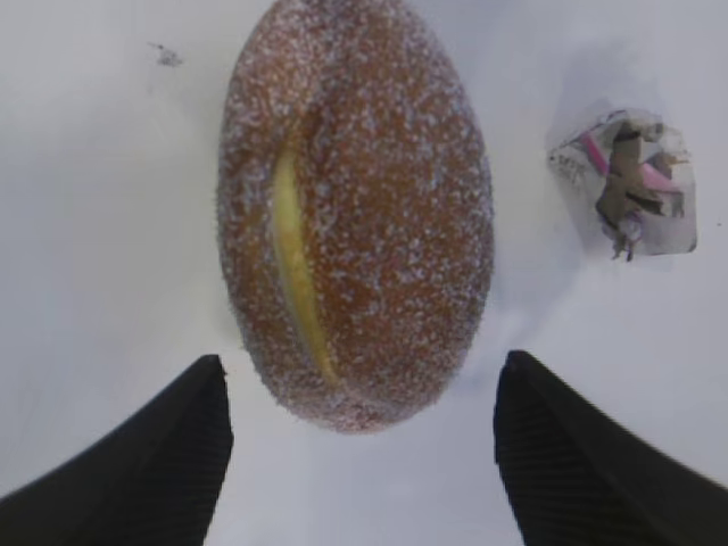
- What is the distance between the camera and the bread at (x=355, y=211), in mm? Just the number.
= 106
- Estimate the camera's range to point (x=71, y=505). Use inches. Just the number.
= 2.6
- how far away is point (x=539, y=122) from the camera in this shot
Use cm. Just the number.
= 17.4
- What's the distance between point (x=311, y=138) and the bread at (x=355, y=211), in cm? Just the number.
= 1.6
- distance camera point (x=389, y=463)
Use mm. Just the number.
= 192
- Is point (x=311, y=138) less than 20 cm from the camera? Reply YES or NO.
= YES.
